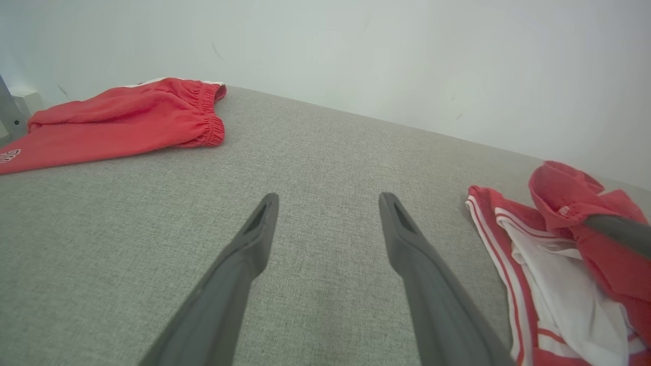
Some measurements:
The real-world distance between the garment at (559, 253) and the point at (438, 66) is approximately 455mm.
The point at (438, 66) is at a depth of 517mm.
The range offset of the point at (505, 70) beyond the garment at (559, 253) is 306mm.
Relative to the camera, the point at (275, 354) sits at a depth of 141mm.
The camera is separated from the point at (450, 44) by 491mm.
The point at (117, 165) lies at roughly 221mm from the camera.
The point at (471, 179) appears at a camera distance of 301mm.
